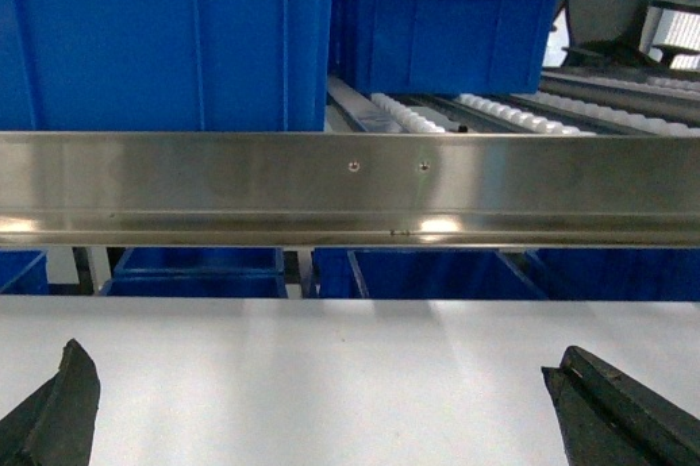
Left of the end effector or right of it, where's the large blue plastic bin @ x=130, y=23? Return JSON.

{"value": "left"}

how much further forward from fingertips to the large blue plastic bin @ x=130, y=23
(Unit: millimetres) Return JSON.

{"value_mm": 368}

